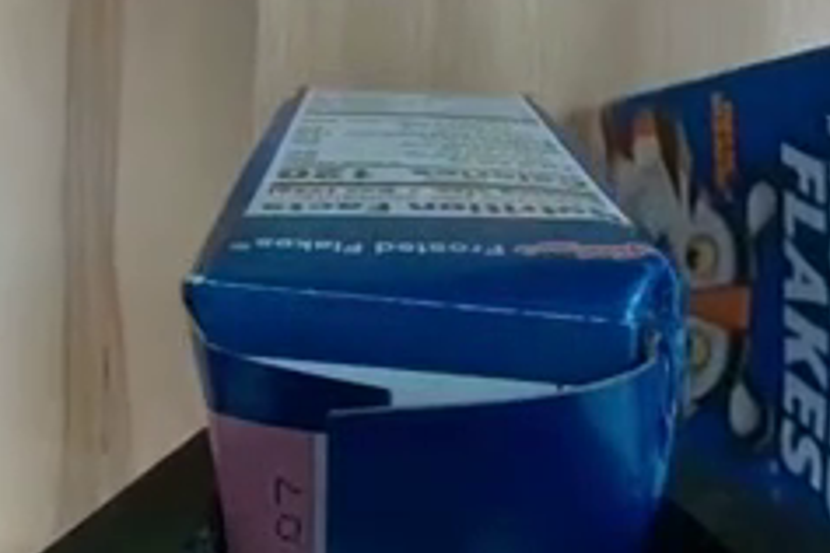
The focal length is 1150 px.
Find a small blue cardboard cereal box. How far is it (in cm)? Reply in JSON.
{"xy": [436, 295], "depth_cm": 8.5}
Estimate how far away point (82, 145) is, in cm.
26.0
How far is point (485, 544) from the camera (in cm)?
8.4
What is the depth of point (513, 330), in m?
0.084
